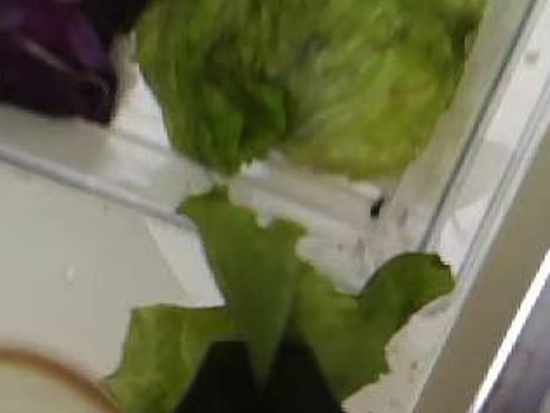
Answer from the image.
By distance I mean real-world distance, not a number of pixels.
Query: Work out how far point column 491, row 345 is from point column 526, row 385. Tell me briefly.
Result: approx 1.0 inches
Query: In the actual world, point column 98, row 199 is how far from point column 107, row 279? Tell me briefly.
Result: Close to 1.0 inches.
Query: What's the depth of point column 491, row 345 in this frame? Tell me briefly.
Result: The depth is 9.8 inches.
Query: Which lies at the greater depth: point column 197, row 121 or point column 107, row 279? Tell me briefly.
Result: My answer is point column 107, row 279.
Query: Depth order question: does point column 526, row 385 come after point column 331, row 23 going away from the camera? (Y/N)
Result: Y
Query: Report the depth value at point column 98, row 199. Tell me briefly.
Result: Around 10.4 inches.
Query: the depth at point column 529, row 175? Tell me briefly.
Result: Somewhere near 9.7 inches.
